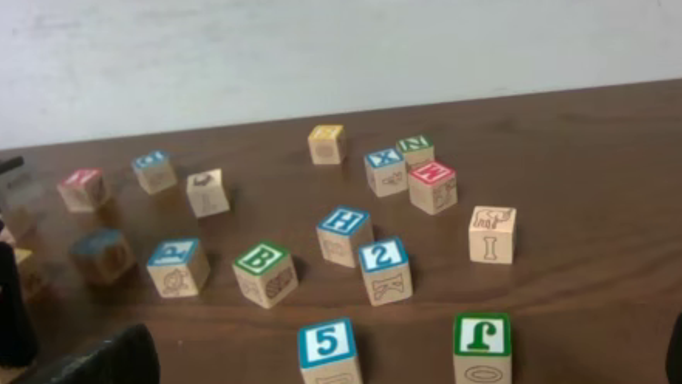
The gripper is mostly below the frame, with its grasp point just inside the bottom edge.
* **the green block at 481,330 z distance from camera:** 27 cm
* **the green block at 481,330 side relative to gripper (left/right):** Right
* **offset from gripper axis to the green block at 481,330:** Right 4 cm, down 11 cm
